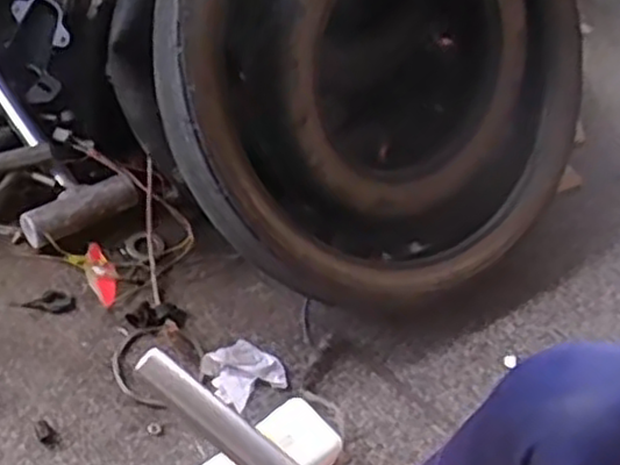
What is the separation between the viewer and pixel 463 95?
1.118 metres

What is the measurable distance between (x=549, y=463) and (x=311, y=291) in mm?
525

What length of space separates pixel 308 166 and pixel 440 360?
0.278m

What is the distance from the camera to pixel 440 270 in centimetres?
95.9

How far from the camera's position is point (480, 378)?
943 millimetres

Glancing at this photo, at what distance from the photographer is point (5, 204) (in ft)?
3.086

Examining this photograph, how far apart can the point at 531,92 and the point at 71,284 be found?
2.112 feet

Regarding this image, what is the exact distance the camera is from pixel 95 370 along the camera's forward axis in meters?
0.822

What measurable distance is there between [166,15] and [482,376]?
544 millimetres

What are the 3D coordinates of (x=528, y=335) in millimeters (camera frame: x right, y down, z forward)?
(264, 130, 1006)

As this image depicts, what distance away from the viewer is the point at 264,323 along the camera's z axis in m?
0.919

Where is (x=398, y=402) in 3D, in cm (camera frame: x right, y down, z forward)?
(9.6, 19.4, 88.9)

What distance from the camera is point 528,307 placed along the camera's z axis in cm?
103.9

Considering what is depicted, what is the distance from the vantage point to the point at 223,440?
0.585 ft

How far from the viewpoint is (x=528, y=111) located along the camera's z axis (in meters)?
1.090

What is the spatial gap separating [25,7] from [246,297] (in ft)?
1.700

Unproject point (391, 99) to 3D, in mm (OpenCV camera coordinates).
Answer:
(107, -185, 1141)

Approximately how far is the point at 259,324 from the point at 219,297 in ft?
0.208
